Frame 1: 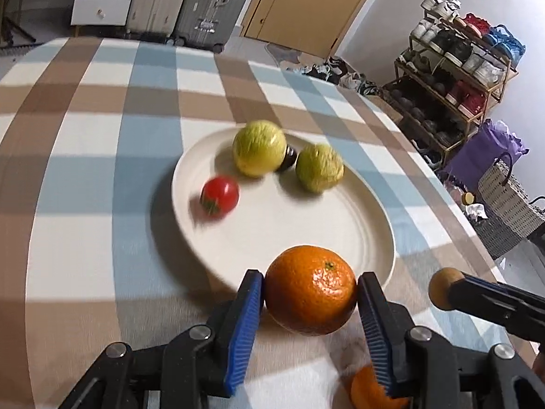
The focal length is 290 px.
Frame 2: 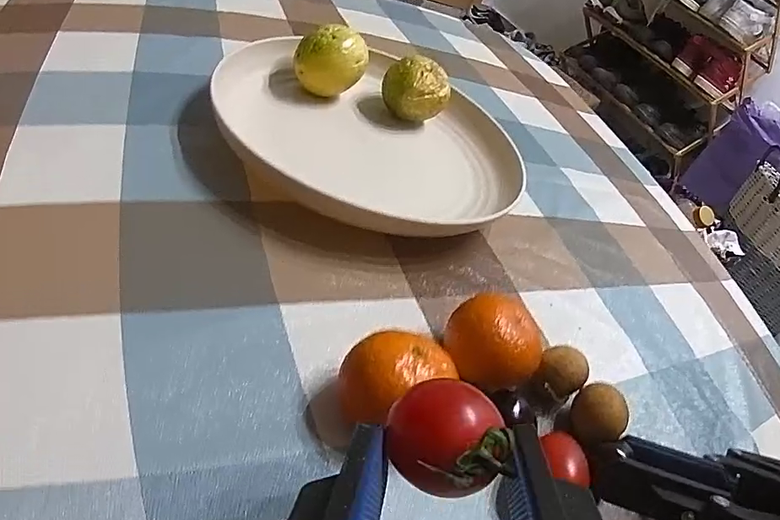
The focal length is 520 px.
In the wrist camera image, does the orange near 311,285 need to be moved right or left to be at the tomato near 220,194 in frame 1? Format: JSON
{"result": "left"}
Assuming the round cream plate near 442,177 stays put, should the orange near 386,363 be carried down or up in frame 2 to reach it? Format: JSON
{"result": "up"}
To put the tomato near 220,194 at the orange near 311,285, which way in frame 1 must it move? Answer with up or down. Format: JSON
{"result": "down"}
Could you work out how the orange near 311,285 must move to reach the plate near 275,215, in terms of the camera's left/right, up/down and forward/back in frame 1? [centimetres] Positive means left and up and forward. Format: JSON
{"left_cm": 3.0, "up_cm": 2.2, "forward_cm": 13.0}
